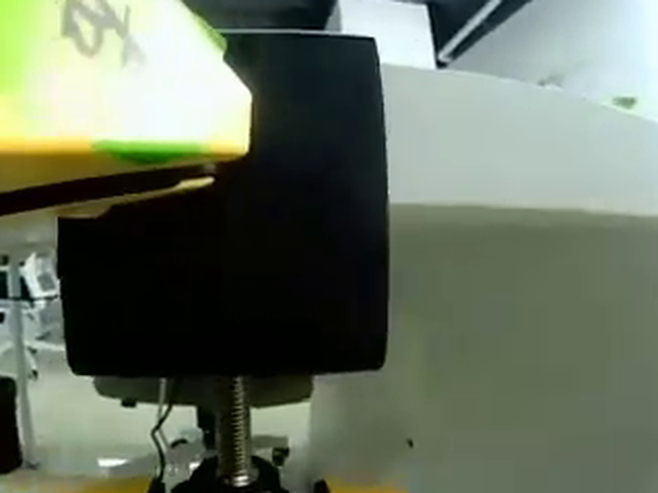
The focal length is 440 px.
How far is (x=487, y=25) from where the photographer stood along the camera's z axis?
11.631 ft

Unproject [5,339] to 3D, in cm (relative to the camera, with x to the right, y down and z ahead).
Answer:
(-196.7, 56.8, 208.9)

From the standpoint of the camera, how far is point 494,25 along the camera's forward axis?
351.8 cm

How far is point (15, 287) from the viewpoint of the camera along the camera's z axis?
2.836 feet

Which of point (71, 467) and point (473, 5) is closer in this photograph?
point (71, 467)

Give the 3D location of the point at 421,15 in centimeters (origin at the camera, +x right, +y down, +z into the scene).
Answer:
(85.4, -191.7, 323.9)

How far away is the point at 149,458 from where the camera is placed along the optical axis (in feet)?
3.979

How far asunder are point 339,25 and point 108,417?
3114 millimetres

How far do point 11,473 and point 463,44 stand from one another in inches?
186.07

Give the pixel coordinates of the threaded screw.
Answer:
[227,430]

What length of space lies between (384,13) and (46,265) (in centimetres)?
305.8

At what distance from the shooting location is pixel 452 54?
4195 mm

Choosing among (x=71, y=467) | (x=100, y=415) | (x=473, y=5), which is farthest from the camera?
(x=473, y=5)

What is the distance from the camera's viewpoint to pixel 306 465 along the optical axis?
1.227 m

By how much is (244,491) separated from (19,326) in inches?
44.60

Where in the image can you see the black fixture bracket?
(227, 217)

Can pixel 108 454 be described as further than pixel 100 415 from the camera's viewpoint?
No

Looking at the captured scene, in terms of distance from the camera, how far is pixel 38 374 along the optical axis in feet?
6.177

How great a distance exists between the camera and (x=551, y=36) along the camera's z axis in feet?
8.964
